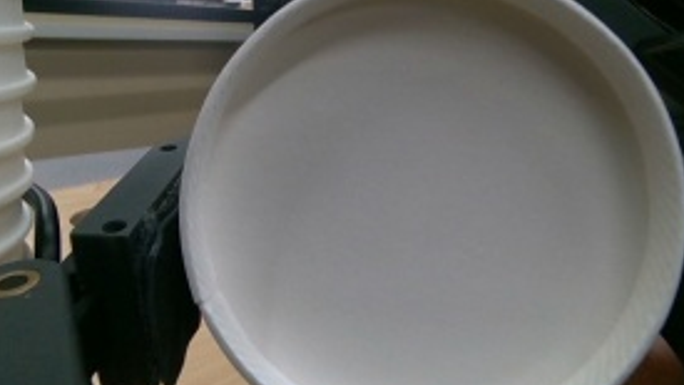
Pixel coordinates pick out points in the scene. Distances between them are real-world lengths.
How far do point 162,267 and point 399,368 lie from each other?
0.125 feet

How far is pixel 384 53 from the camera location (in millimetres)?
87

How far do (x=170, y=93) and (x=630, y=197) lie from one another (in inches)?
73.87

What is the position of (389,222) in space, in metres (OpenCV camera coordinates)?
(0.008, 0.005, 0.086)

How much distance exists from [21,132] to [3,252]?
0.03 meters

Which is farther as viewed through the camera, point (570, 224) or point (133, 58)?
point (133, 58)

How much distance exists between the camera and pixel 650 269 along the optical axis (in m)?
0.08

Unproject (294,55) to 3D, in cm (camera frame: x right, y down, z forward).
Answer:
(-0.8, -2.2, 8.6)

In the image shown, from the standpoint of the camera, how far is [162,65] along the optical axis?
5.792 feet

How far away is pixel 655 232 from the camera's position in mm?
79

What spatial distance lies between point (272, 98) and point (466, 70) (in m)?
0.03

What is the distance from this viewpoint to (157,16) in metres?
1.58

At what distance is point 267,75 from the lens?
8.5cm

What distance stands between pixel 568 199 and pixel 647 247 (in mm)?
13

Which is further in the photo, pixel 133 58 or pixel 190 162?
pixel 133 58

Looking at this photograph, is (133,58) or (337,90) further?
(133,58)

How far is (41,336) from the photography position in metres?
0.06

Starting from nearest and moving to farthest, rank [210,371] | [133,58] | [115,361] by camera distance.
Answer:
[115,361] → [210,371] → [133,58]

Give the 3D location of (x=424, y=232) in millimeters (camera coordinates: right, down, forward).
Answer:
(13, 6, 86)

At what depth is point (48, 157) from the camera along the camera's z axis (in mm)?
1605

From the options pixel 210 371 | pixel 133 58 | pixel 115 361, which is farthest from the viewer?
pixel 133 58

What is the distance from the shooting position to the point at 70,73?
1.57 meters

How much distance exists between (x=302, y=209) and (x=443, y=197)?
2.3cm
